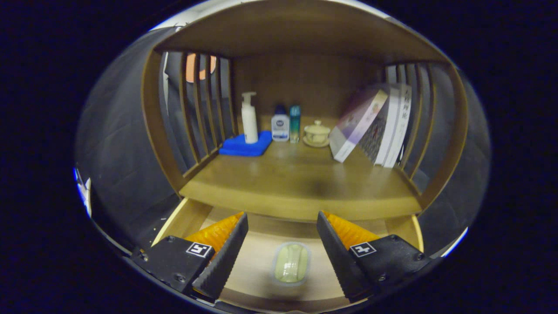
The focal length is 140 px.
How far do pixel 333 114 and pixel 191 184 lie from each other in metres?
0.476

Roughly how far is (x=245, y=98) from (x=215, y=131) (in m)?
0.143

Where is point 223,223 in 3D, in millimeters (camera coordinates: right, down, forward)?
(-56, 71, 111)

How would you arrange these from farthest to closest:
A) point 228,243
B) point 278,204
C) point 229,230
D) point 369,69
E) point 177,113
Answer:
point 177,113 → point 369,69 → point 278,204 → point 229,230 → point 228,243

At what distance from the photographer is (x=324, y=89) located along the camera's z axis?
1.252 feet

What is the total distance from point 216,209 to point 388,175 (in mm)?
469

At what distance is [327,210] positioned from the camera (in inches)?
8.31

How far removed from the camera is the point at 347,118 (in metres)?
0.371

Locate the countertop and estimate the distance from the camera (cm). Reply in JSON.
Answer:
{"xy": [301, 183], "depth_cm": 28.0}

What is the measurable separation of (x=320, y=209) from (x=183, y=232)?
0.984 ft

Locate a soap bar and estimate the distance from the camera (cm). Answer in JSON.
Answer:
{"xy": [291, 263], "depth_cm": 19.1}

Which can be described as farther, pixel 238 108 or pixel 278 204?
pixel 238 108

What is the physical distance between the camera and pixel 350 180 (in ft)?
0.918

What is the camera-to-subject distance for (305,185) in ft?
0.901

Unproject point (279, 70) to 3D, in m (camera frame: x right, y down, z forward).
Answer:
(-0.012, -0.324, 0.364)

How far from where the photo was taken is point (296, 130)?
0.453 m

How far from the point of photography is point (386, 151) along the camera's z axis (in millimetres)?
301

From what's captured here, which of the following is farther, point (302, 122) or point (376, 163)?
point (302, 122)

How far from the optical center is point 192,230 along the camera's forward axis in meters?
0.239
